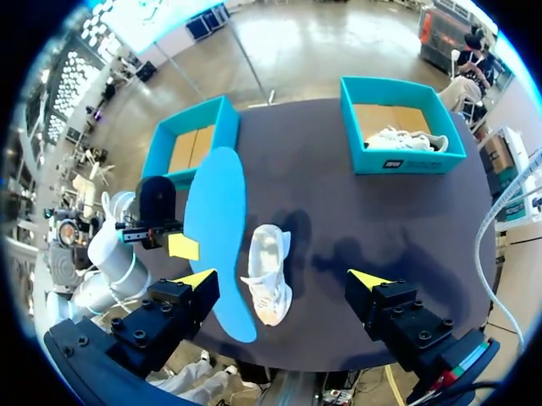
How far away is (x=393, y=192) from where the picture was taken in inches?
18.44

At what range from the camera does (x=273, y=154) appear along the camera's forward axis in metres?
0.582

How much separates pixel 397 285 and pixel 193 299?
0.341 ft

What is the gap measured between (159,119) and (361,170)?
318.2 cm

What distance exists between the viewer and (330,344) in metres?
0.409

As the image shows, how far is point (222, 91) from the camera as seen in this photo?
1908mm

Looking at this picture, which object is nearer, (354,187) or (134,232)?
(134,232)

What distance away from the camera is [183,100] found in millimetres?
2147

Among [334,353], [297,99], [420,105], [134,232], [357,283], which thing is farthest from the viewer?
[297,99]

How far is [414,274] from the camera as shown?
1.311ft

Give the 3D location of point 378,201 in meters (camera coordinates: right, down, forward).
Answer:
(0.284, -0.019, 0.474)

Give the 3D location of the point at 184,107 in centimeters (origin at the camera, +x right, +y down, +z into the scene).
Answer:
(-148.9, -151.5, 207.9)

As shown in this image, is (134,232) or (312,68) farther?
(312,68)

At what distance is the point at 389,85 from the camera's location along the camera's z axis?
0.424 meters

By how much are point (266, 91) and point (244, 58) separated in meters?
1.173

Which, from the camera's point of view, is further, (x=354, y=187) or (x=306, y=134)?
(x=306, y=134)

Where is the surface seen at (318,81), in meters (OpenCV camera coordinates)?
(0.394, -1.425, 1.613)

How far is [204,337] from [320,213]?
626 mm

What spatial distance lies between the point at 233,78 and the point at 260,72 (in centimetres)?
41.5

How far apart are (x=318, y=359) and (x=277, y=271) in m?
0.356

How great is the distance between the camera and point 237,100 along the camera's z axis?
1789mm

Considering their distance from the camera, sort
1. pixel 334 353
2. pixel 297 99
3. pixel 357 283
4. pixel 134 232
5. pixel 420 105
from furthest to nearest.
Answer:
pixel 297 99 > pixel 420 105 > pixel 334 353 > pixel 134 232 > pixel 357 283

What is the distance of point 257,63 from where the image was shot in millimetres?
1903
